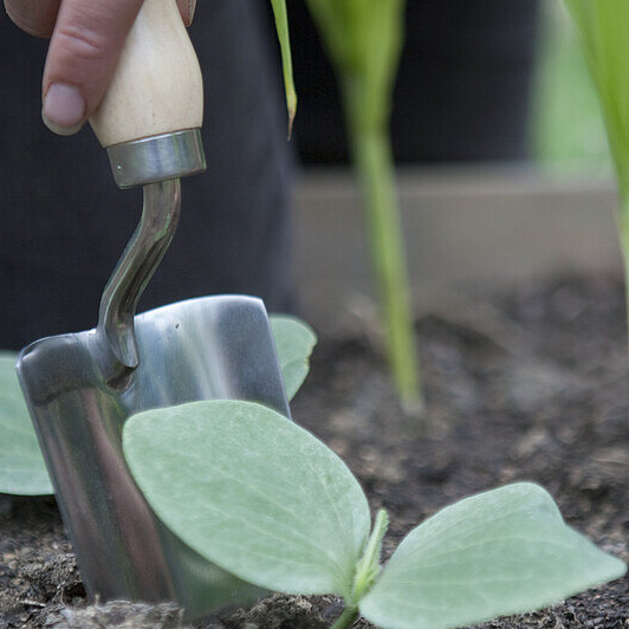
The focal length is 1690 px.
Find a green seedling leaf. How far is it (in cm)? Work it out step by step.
Location: (485, 564)
Edge pixels: (362, 598), (584, 538)
Size in the image = sqrt((584 - 362)^2 + (598 - 538)^2) = 230 px
Physical size: about 5.1 cm
Depth = focal length * physical size / size in the image = 1690 * 5.1 / 230 = 37.5 cm
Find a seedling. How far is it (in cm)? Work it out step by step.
Location: (334, 529)
Edge pixels: (127, 459), (623, 572)
Size in the image = sqrt((623 - 127)^2 + (572 - 459)^2) = 509 px
Physical size: about 11.7 cm
Depth = focal length * physical size / size in the image = 1690 * 11.7 / 509 = 38.8 cm
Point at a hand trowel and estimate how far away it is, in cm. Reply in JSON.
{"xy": [147, 339], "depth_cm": 45.7}
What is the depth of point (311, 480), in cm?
41.2
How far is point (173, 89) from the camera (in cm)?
40.6
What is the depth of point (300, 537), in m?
0.398
